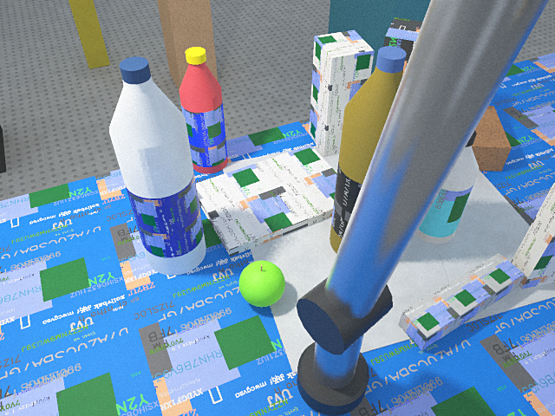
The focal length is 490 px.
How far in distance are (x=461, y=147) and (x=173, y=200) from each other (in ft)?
1.331

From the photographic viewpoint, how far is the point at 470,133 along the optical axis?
0.272 meters

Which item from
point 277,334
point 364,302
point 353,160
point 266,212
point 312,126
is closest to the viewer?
point 364,302

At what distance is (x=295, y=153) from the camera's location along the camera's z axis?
0.875 m

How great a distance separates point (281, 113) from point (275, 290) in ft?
4.878

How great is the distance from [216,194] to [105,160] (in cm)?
116.8

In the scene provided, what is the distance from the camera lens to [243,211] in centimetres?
77.5

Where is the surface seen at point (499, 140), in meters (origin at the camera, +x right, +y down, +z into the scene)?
(0.379, -0.115, 0.841)

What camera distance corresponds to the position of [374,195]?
0.323 m

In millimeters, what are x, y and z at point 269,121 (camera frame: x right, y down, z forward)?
(-34, -351, 1999)

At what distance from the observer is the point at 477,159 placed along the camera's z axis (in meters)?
0.850

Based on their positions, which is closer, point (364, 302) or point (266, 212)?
point (364, 302)

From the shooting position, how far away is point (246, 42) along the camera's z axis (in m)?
2.474

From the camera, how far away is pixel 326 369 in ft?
1.727

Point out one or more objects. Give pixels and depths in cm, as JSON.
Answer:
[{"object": "bottle", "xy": [203, 113], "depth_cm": 77.3}, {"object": "book", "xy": [269, 198], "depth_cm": 79.5}, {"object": "box", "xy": [460, 301], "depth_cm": 63.5}]

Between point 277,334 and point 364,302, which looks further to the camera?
point 277,334

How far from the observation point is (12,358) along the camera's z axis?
2.027 ft

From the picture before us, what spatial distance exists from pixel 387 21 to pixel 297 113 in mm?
490
